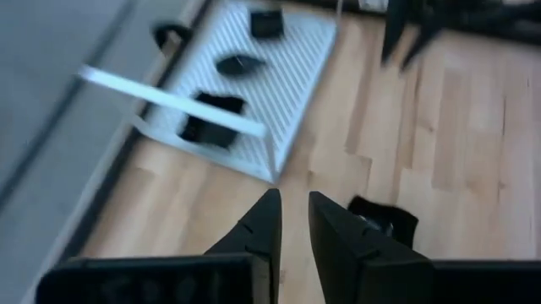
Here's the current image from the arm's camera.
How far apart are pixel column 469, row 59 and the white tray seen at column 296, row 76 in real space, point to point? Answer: Approximately 29.9 cm.
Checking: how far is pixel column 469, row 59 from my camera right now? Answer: 46.4 cm.
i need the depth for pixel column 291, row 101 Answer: The camera is 44.9 cm from pixel column 291, row 101.
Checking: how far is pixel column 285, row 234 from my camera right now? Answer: I'd say 37.7 cm.
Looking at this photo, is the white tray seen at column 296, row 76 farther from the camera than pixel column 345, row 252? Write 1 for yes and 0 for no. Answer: 1
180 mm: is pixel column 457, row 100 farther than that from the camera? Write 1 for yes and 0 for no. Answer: 1
